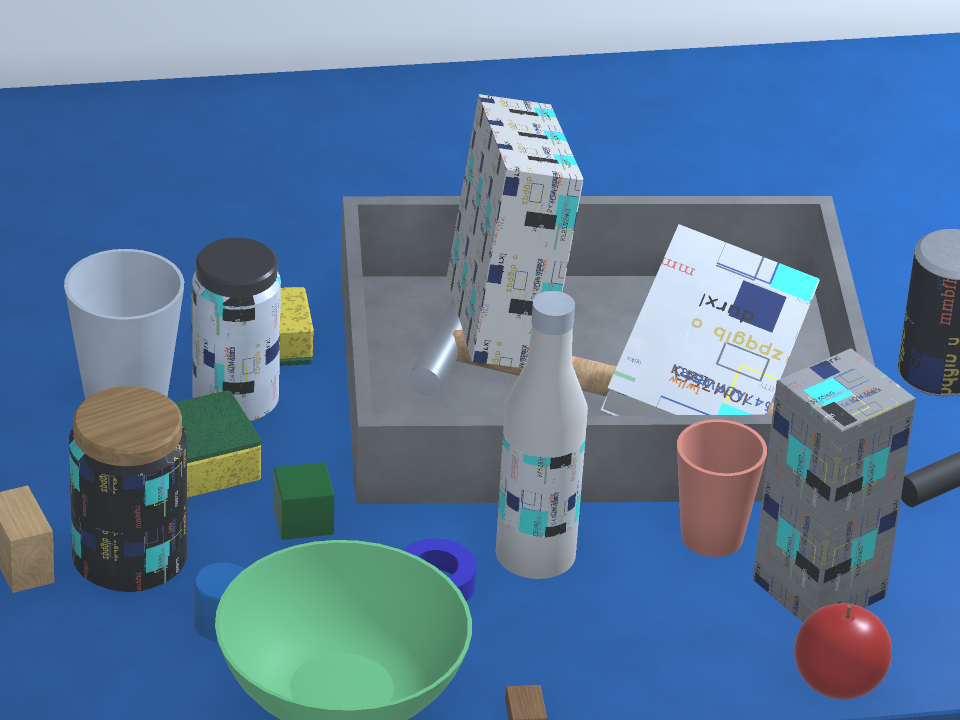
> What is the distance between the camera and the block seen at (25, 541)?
2.62 meters
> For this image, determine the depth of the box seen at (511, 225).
2.71 meters
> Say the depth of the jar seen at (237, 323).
2.75 meters
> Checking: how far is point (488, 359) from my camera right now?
2.74 meters
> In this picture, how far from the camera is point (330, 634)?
2.61 meters
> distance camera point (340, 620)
2.61 meters
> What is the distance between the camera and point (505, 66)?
3.24 meters
